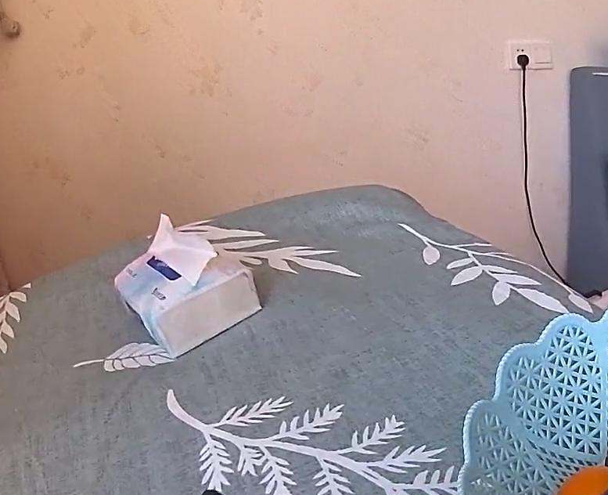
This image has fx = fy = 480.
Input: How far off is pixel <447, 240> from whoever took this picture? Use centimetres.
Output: 48.1 centimetres from the camera.
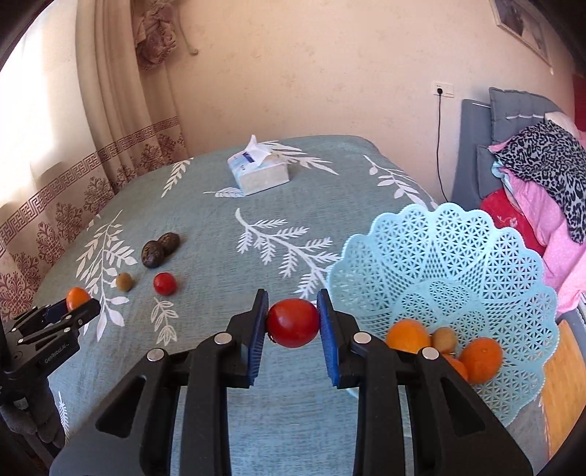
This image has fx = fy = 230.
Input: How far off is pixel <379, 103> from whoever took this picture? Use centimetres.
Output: 99.9 centimetres from the camera.
